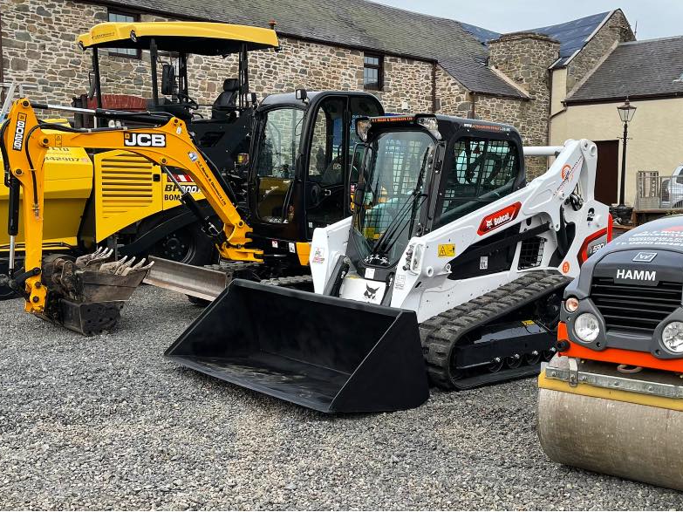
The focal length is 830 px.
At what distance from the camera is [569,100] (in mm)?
26419

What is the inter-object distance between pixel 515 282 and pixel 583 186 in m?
1.30

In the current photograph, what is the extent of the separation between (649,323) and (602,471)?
2.67 feet

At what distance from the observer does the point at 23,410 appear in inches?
219

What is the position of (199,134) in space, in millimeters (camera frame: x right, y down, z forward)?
(-1747, -1494, 10306)

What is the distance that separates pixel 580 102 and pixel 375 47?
7.46m

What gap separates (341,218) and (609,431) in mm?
5161

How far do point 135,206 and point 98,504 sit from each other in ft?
22.2

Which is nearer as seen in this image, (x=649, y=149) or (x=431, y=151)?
(x=431, y=151)

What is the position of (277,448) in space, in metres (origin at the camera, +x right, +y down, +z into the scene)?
(-0.36, 1.10, 4.76)

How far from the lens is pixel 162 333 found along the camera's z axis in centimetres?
809

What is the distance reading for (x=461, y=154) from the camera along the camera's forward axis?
6.26 m

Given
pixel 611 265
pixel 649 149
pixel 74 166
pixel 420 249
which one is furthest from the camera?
pixel 649 149

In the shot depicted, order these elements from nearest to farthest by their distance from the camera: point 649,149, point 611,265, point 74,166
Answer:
point 611,265
point 74,166
point 649,149

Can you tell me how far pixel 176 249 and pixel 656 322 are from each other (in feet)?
26.3

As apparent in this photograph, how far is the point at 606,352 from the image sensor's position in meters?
3.74

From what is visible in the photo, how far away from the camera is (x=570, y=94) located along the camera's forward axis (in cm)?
2665

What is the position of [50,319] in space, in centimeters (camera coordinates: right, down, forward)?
(-282, 62, 821)

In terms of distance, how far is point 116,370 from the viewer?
21.6 feet

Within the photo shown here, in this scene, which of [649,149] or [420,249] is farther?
[649,149]

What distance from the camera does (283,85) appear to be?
826 inches

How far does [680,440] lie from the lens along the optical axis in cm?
350

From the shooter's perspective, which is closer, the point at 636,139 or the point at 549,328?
the point at 549,328
